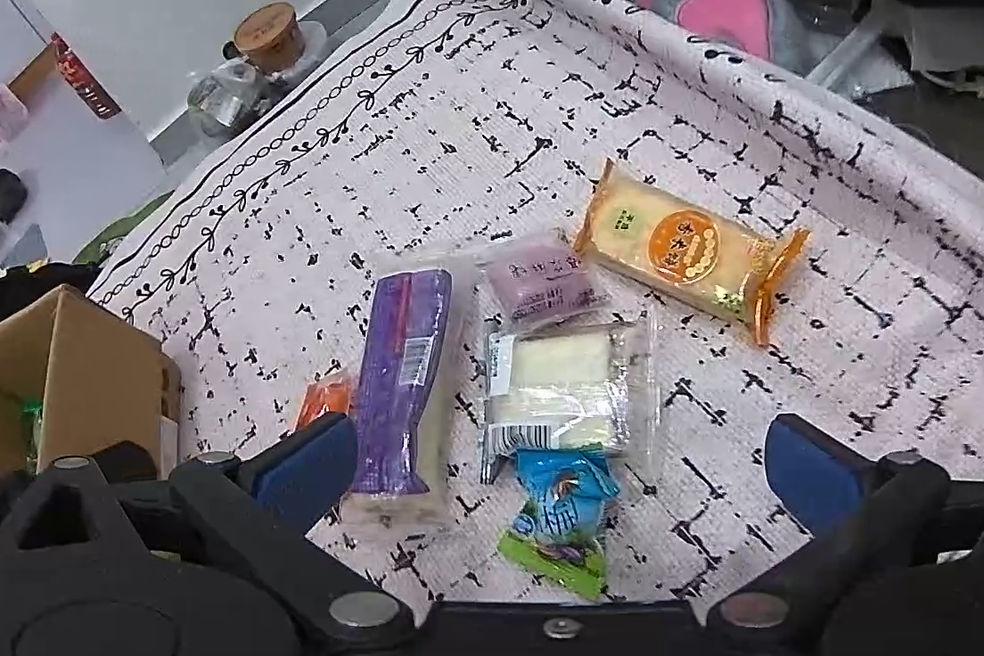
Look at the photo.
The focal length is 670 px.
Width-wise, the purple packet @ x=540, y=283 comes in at 4.1 cm.
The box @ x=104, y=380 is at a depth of 28.1 cm.
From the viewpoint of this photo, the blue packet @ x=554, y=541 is 23.6 cm away.
